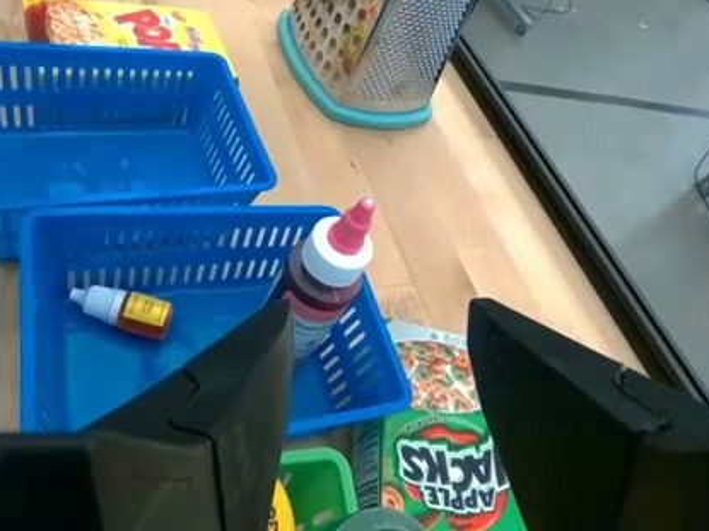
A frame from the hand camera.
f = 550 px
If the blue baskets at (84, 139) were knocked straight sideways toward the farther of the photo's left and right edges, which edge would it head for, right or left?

right

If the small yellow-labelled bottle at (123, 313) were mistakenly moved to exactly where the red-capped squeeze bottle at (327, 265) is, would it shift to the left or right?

right

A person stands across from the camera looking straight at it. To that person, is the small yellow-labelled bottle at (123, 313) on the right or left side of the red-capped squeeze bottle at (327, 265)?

right

